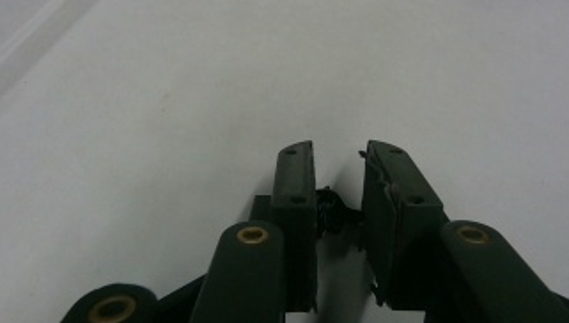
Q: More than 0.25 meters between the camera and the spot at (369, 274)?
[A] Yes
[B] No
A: [B]
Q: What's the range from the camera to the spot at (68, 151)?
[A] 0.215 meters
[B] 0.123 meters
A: [B]
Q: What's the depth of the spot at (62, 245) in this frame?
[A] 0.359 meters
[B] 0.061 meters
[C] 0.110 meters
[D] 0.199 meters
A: [C]
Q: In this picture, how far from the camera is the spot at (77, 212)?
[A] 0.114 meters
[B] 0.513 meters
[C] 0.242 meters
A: [A]
